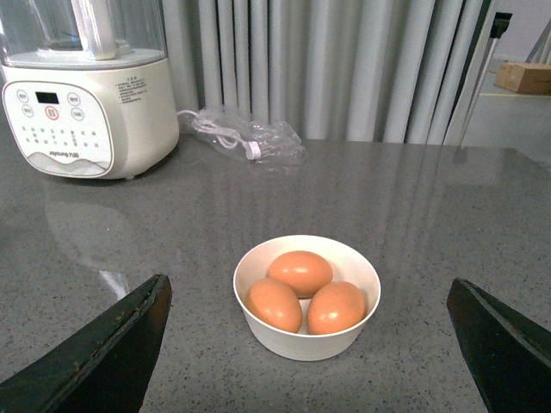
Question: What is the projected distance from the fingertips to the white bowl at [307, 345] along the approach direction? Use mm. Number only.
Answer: 88

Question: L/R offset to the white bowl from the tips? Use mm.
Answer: right 14

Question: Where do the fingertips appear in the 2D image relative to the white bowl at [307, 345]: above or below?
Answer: above

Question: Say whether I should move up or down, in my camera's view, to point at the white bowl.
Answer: down

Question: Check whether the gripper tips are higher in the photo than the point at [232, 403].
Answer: yes

